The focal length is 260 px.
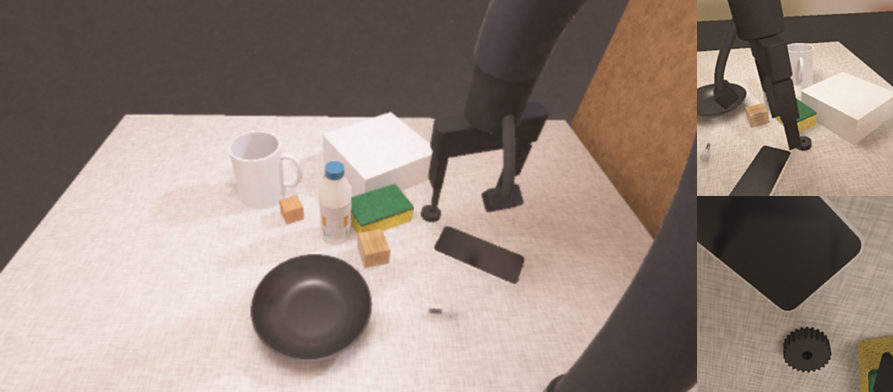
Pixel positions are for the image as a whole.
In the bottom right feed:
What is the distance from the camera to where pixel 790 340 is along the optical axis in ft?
0.612

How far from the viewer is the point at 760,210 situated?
0.146m

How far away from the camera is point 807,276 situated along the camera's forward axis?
6.53 inches

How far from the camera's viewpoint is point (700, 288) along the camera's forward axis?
0.176m

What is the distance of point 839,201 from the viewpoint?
15.4cm

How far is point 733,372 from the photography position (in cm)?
21.6

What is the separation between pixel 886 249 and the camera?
0.552ft

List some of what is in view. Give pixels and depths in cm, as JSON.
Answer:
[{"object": "gear", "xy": [806, 343], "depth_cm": 18.6}, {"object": "phone", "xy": [740, 206], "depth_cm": 14.4}]

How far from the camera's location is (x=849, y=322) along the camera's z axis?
193mm
